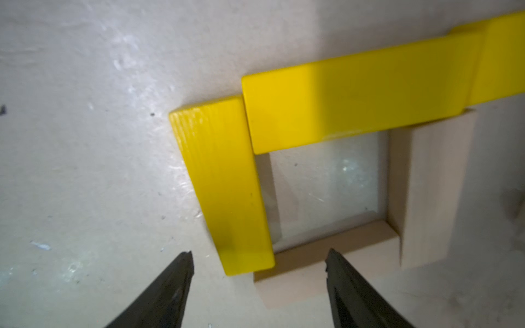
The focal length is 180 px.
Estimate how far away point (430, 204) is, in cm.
10.6
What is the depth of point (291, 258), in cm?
12.1
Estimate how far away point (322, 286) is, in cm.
12.4
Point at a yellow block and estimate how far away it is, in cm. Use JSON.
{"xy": [210, 126], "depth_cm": 7.6}
